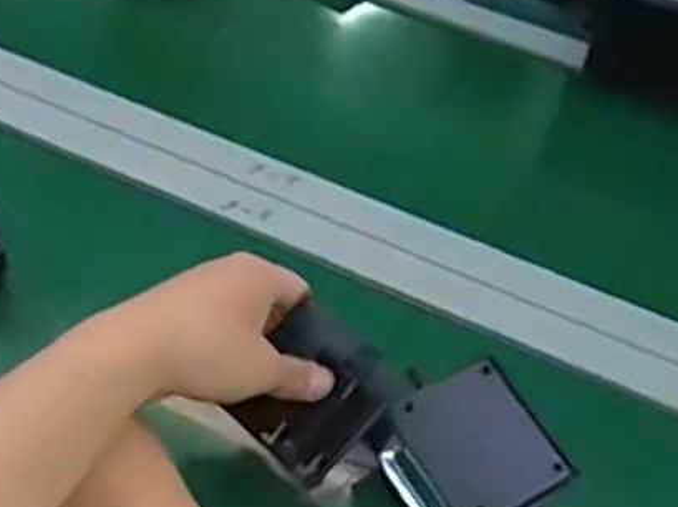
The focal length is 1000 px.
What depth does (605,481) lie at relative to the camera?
68.7 centimetres

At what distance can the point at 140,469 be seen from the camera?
43.6cm

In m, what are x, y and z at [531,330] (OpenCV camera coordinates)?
(0.136, 0.056, 0.710)

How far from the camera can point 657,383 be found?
2.237ft

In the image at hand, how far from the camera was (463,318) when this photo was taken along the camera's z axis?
713 millimetres

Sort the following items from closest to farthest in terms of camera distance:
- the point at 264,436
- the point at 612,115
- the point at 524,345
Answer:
1. the point at 264,436
2. the point at 524,345
3. the point at 612,115

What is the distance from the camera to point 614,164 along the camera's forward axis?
1.07m

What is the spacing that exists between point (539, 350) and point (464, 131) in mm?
464

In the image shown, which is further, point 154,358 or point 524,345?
point 524,345

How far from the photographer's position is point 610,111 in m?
1.06

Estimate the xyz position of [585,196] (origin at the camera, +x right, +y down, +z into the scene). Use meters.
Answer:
(0.262, -0.058, 1.085)

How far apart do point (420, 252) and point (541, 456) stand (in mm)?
233

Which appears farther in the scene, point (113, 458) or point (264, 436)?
point (264, 436)

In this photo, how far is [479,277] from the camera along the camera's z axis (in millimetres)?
743

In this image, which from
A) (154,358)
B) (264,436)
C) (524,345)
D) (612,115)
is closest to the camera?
(154,358)

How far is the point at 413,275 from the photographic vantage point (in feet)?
2.41

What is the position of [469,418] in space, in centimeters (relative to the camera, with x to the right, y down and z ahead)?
(7.4, 9.4, 56.0)

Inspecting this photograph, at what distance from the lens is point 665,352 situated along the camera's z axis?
27.53 inches

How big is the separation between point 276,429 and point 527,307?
0.827ft

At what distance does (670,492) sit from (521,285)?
0.589 ft

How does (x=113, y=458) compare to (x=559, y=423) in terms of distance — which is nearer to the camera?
(x=113, y=458)

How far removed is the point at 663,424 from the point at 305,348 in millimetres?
281

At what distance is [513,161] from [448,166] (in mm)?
71
